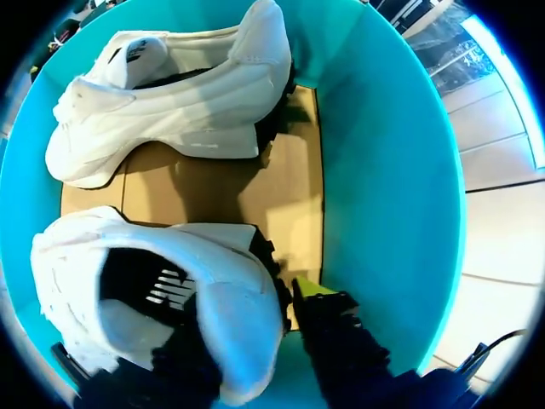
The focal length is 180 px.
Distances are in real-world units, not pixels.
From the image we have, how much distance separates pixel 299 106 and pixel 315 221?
12.9 centimetres

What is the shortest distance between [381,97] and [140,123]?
153mm

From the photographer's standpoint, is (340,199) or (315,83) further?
(315,83)

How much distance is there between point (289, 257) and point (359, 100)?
149 millimetres

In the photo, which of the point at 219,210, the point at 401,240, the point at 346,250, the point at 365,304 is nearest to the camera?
the point at 401,240

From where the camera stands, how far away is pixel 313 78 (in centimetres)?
16.6

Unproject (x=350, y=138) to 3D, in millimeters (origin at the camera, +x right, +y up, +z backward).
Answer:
(63, 55, -125)

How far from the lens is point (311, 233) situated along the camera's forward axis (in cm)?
17.1

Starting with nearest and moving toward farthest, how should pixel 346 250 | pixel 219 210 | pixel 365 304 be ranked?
pixel 365 304, pixel 346 250, pixel 219 210

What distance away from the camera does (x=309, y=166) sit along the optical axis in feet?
0.575

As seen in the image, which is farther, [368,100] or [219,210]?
[219,210]

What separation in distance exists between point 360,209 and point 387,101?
0.077 metres

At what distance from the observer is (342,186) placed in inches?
5.58

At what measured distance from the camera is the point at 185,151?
0.144 m

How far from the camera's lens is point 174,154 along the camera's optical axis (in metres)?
0.155

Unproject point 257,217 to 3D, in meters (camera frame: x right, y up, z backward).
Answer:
(-0.012, -0.008, -0.164)

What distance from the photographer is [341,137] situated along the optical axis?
14.0cm

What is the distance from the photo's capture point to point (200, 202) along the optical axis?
15.7 cm

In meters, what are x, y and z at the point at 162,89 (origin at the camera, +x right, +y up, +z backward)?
(-0.057, 0.062, -0.066)

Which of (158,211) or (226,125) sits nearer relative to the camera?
(226,125)

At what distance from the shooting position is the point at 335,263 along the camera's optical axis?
14.7 cm

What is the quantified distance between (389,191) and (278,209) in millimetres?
101

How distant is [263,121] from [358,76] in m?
0.087
